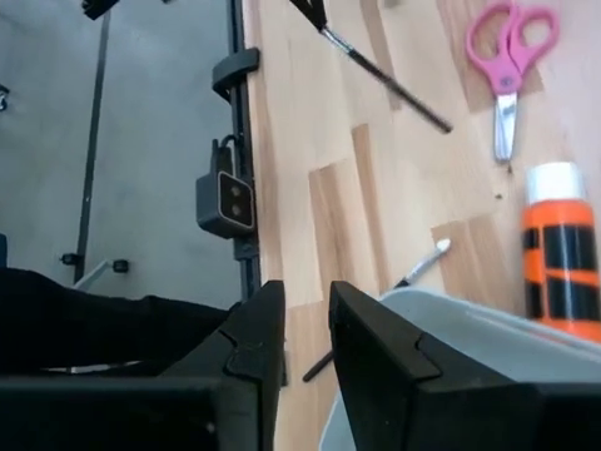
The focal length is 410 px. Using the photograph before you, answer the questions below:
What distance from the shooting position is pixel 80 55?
7.869 feet

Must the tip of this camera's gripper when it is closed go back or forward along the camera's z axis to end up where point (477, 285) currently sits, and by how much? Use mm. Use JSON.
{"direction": "forward", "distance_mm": 157}

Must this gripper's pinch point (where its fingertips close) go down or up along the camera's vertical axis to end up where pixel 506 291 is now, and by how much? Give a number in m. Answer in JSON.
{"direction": "down", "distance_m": 0.021}

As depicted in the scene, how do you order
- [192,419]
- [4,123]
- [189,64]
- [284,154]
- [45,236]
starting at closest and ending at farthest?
1. [192,419]
2. [284,154]
3. [189,64]
4. [45,236]
5. [4,123]

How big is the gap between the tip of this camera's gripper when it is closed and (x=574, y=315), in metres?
0.17

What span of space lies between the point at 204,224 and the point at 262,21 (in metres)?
0.25

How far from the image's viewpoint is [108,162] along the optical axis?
1936 millimetres

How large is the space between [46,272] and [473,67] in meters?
2.17

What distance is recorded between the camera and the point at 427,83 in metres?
0.32

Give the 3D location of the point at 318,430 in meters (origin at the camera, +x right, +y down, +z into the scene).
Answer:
(0.012, 0.144, 0.286)

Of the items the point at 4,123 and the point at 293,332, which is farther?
the point at 4,123

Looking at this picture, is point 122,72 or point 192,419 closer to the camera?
point 192,419

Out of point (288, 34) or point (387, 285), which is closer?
point (387, 285)

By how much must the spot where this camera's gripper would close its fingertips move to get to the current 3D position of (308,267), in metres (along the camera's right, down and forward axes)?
(0.004, 0.014, 0.218)

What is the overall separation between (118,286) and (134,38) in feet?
4.52

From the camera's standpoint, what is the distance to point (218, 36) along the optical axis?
180.7 cm

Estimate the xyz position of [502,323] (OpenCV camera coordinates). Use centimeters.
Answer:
(9.2, 4.5, 19.3)

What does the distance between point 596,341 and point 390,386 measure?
194mm

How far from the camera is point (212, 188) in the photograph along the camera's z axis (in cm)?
32.7

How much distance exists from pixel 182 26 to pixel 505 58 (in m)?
2.02

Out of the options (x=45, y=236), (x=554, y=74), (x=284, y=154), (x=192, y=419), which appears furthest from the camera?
(x=45, y=236)

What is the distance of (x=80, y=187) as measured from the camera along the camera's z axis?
78.40 inches

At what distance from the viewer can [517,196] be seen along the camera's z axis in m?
0.27

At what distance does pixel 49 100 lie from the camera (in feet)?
7.98

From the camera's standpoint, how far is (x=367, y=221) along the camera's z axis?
31.5 cm

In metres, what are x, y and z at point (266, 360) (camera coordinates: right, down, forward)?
(-0.006, 0.022, 0.066)

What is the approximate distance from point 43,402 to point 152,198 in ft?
5.87
